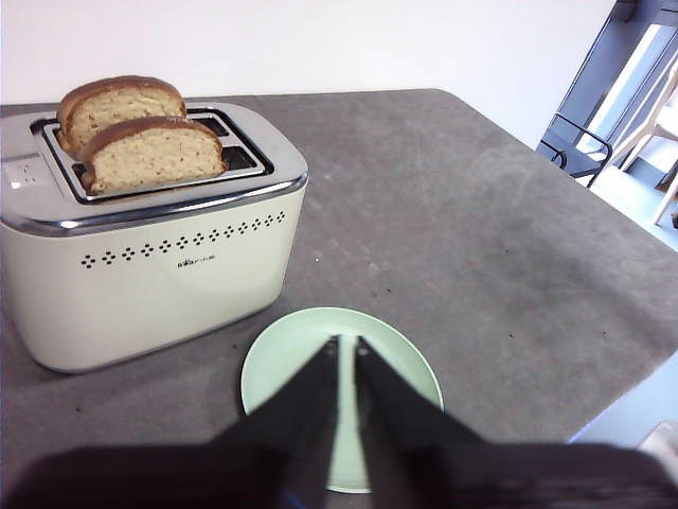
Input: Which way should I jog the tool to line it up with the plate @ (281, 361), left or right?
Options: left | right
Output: left
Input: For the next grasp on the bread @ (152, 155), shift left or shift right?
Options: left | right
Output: left
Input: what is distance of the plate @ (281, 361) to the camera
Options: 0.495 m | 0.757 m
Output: 0.495 m
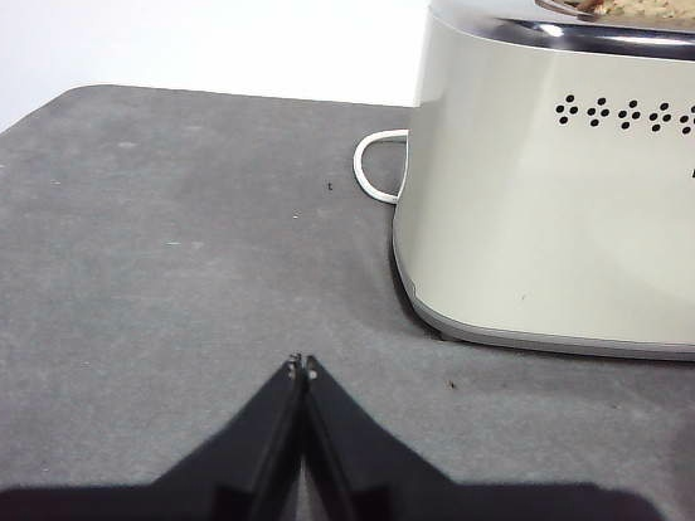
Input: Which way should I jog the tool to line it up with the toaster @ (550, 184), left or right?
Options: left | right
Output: right
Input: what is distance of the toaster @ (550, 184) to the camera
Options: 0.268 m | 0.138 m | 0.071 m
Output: 0.268 m
